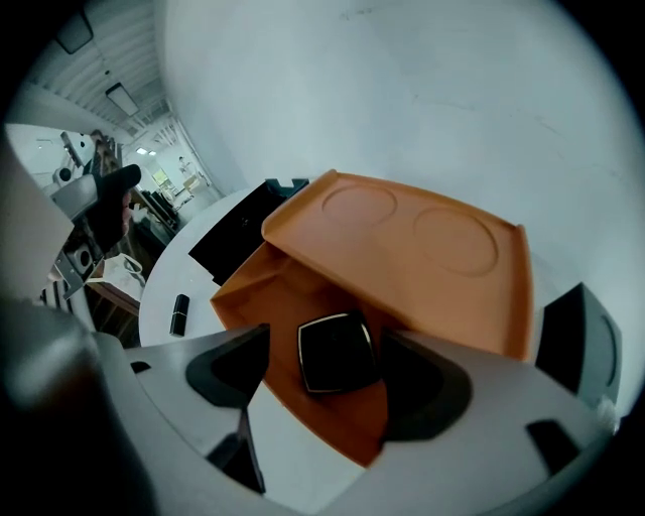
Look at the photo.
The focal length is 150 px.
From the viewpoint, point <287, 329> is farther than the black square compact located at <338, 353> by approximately 4 cm.
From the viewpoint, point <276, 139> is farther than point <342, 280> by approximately 31 cm.
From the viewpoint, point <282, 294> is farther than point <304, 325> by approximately 5 cm.
